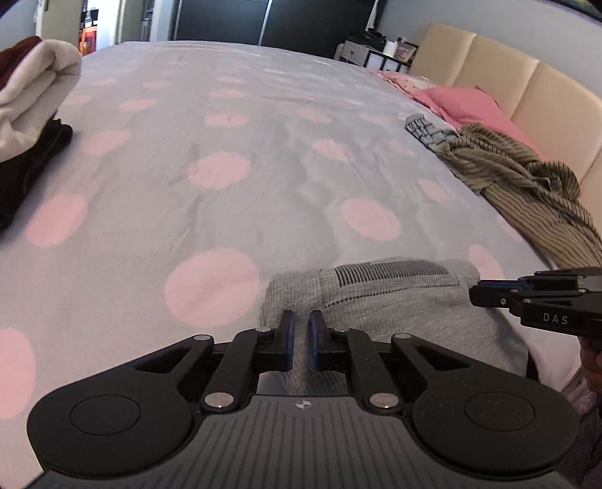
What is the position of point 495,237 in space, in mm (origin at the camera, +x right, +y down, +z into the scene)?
(309, -22, 376)

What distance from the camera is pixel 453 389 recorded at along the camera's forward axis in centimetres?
5.9

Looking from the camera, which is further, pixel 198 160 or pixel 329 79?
pixel 329 79

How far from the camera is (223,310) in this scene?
188 millimetres

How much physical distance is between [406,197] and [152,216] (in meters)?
0.315

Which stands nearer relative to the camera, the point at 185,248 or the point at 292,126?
the point at 185,248

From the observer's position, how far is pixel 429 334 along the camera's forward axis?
169 millimetres

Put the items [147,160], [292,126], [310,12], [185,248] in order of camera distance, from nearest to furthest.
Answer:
[185,248] → [147,160] → [292,126] → [310,12]

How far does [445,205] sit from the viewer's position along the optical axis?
390 millimetres

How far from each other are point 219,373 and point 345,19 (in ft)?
8.902

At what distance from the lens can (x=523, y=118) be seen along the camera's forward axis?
86.2cm

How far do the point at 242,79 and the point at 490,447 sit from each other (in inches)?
30.05

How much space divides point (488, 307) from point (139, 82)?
2.418ft

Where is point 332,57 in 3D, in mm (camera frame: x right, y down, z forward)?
(255, -1708, 2047)

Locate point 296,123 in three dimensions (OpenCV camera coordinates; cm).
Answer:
(-1.1, -21.9, 44.6)

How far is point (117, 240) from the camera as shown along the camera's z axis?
198 millimetres

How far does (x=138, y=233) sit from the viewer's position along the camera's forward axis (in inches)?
8.24

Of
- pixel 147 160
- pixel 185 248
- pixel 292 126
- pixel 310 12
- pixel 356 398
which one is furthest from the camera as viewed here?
pixel 310 12

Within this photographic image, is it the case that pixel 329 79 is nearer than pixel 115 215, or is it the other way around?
pixel 115 215

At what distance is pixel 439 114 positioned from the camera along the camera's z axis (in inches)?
37.74

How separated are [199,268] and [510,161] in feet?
1.903

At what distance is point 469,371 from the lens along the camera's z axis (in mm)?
65

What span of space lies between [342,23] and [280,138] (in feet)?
7.711
